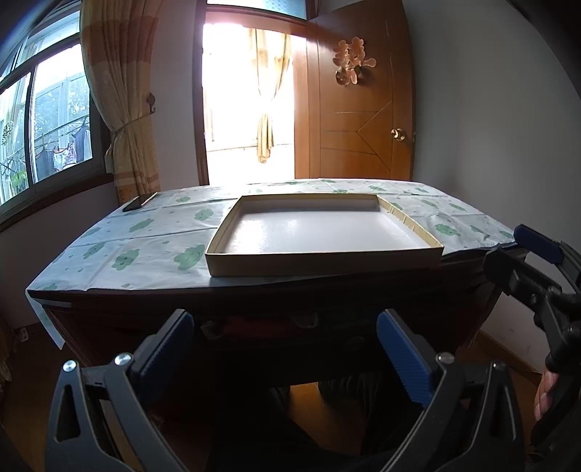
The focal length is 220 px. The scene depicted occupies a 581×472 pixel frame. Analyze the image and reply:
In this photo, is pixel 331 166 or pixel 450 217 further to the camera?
pixel 331 166

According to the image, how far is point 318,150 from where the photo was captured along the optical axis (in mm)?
1383

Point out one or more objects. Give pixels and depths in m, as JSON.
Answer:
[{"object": "cloud-print tablecloth", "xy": [145, 247], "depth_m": 0.322}, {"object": "shallow cardboard box lid", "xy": [327, 267], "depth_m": 0.242}, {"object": "wooden door", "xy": [356, 109], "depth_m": 1.014}, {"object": "dark phone", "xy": [140, 202], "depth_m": 0.561}]

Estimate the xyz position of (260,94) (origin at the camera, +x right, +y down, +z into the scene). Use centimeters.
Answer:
(-29.9, -207.3, 247.7)

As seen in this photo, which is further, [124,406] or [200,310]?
[200,310]

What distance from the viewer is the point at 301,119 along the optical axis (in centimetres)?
142.0

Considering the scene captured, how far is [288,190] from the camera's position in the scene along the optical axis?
0.607 m

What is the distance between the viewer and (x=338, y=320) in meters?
0.257

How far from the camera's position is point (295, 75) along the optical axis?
4.219ft

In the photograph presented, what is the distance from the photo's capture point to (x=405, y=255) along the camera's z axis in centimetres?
23.7

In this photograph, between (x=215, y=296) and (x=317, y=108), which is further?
(x=317, y=108)

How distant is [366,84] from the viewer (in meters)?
0.890

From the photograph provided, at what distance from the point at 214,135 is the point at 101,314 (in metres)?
2.846

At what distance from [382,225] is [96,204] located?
127.8cm

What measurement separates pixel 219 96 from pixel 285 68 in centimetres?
107.0

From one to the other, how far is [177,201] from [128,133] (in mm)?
685

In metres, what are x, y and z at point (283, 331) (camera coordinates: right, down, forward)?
(0.001, 0.100, 0.251)

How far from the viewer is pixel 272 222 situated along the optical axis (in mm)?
388
